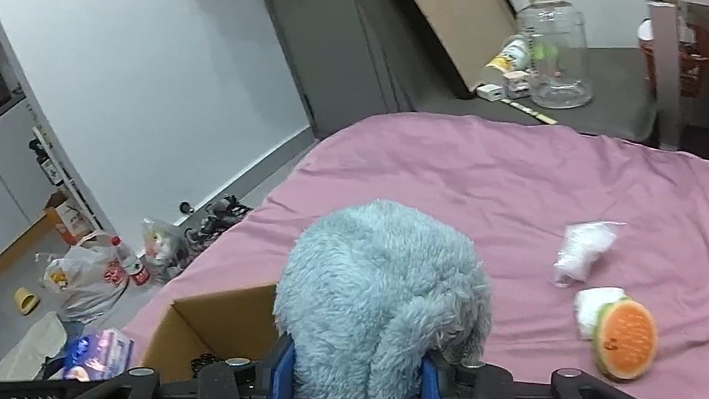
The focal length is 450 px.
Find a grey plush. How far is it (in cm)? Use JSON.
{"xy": [381, 308], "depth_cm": 11.2}
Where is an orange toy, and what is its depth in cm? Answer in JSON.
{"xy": [628, 338], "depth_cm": 27.4}
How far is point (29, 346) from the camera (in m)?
1.33
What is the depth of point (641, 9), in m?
0.74
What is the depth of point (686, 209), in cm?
37.2
